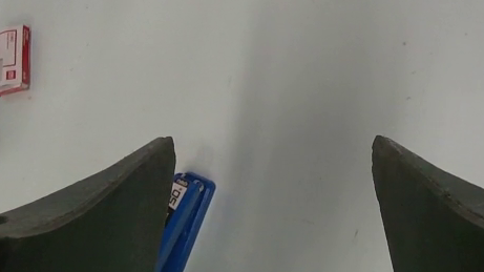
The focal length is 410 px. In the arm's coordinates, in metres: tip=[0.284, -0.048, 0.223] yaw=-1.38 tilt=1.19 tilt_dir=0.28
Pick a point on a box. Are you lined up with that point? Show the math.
Box: at (13, 41)
Spot straight below the gripper: (328, 188)
Offset right in the picture ~ -0.336 m
Offset up in the picture ~ 0.163 m
Picture right, in the arm's axes = (cos(yaw), sin(yaw)) = (cos(-1.38), sin(-1.38)) = (0.190, -0.982)
Picture up, in the arm's axes = (-sin(yaw), cos(yaw)) = (0.982, 0.190)
Move = offset right * picture right + offset up * picture up = -0.336 * (0.190, -0.982) + 0.163 * (0.982, 0.190) = (0.096, 0.361) m
Goal = tip + move = (0.284, -0.048) + (0.096, 0.361) = (0.380, 0.313) m
Length of the move = sqrt(0.096**2 + 0.361**2) = 0.374 m
Lined up (within 0.02 m)? 0.374 >= 0.02, so no
